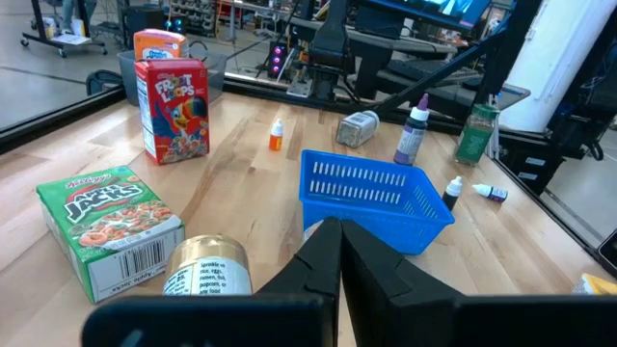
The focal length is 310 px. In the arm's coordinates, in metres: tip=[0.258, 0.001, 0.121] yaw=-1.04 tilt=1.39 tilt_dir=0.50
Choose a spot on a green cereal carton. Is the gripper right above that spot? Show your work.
Green cereal carton: at (117, 227)
Spot straight below the gripper: below the picture
Gap right in the picture ≈ -0.153 m
Gap up in the picture ≈ 0.113 m
Picture right, in the arm's axes = (cos(yaw), sin(yaw)) = (cos(-1.04), sin(-1.04)) = (0.506, -0.862)
Picture up, in the arm's axes = (-sin(yaw), cos(yaw)) = (0.862, 0.506)
Move = gap right × picture right + gap up × picture up = -0.153 × (0.506, -0.862) + 0.113 × (0.862, 0.506) = (0.020, 0.189) m
Target = tip + move = (0.258, 0.001) + (0.020, 0.189) = (0.278, 0.190) m
Distance to move = √(0.020² + 0.189²) = 0.190 m
Lined up (within 0.02 m)? 0.190 ≥ 0.02, so no
